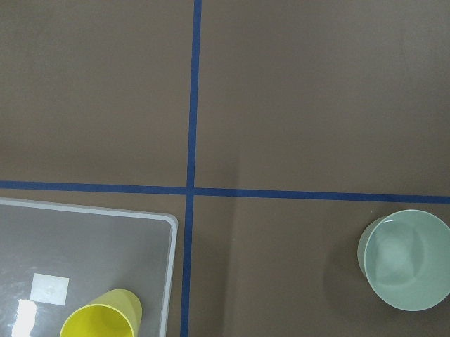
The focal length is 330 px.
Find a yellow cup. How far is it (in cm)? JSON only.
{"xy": [111, 322], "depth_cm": 41.0}
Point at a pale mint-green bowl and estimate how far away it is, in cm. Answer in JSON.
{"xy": [403, 247], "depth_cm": 43.3}
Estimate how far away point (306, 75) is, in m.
0.438
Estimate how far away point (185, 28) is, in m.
0.435
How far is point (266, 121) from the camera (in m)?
0.434
